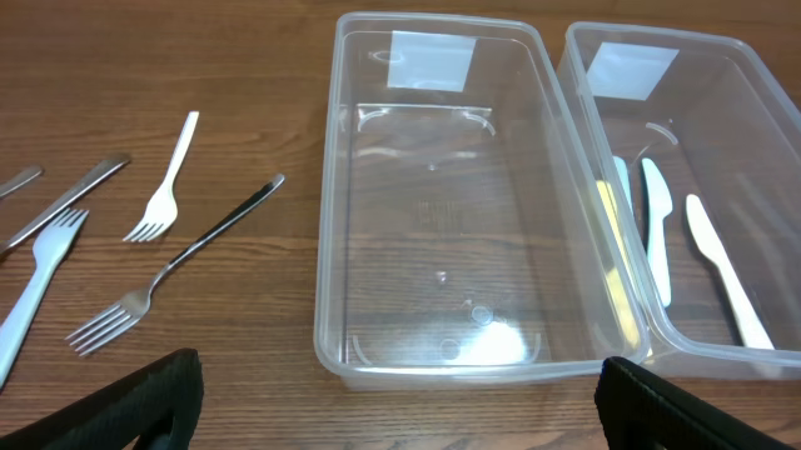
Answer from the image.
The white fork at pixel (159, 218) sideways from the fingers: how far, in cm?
Approximately 20.6 centimeters left.

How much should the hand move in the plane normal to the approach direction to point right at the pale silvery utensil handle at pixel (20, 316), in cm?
Move the gripper 27.3 centimeters left and 11.4 centimeters down.

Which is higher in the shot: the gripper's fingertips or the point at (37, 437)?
In the shot, the gripper's fingertips appear higher than the point at (37, 437).

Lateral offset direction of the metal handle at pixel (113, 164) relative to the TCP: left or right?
From what I can see, left.

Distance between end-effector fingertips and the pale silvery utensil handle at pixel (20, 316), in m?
About 0.336 meters.

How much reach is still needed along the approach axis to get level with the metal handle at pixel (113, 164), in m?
About 0.285 meters.

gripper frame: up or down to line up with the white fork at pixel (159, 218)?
In the tool frame, pointing straight at the white fork at pixel (159, 218) requires the gripper to move down.

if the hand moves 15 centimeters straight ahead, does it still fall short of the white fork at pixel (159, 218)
yes

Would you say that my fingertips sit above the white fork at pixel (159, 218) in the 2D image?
No.

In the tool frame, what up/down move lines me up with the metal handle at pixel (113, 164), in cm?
For the arm to point straight at the metal handle at pixel (113, 164), its up/down shift in the gripper frame is 4.0 centimeters down.

